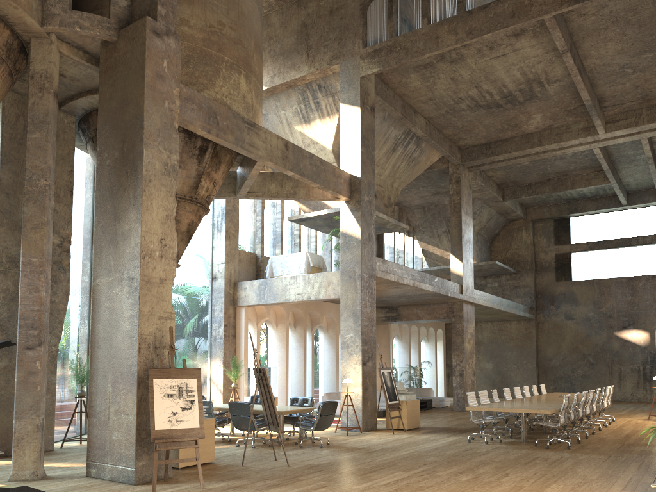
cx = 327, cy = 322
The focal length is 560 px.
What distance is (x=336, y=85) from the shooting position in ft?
49.8

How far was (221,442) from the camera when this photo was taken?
1164 cm

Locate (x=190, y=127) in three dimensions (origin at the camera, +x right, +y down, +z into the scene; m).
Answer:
(-2.38, -3.37, 9.77)

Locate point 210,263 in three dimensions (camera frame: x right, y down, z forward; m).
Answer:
(-10.68, -5.31, 51.13)

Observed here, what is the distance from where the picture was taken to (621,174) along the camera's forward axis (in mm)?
22925

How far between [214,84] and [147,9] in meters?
2.25

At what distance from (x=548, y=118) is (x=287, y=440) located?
43.4 feet

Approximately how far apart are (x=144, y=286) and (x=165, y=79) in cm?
306

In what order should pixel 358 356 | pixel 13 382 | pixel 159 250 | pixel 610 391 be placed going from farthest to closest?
pixel 610 391 → pixel 358 356 → pixel 13 382 → pixel 159 250

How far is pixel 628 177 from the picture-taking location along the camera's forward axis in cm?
2332

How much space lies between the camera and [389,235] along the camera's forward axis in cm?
2513

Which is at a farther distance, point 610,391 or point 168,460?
point 610,391

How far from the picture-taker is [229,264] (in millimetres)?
16445

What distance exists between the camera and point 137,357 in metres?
7.54

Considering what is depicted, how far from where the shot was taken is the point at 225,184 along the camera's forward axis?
1377 centimetres

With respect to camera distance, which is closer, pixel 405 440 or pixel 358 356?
pixel 405 440

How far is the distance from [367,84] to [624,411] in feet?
46.2

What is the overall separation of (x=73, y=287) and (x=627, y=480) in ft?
147

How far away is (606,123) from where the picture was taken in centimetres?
1759

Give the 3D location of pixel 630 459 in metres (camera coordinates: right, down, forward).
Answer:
(5.13, 2.32, 9.53)

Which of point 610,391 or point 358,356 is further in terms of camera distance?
point 610,391

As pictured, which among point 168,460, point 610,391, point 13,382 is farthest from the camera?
point 610,391

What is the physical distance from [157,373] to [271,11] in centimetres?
1271
